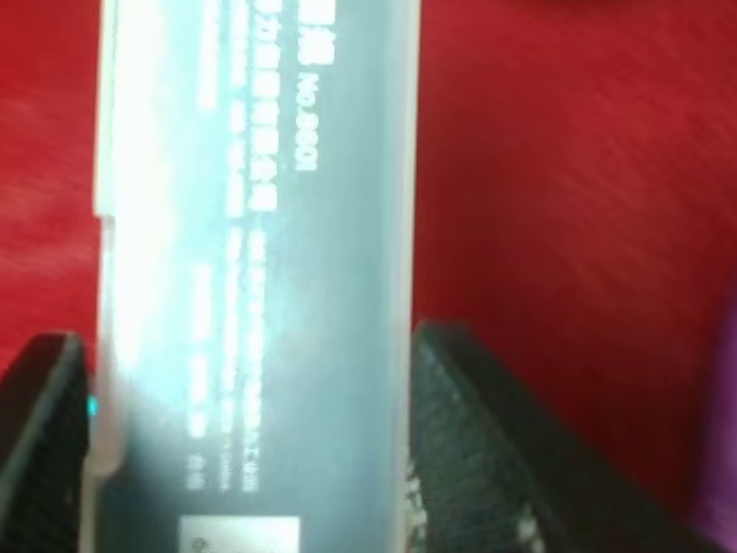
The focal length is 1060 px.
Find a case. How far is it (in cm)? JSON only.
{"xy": [256, 154], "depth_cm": 11.7}
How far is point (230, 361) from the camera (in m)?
0.116
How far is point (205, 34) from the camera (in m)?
0.118
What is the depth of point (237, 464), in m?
0.115
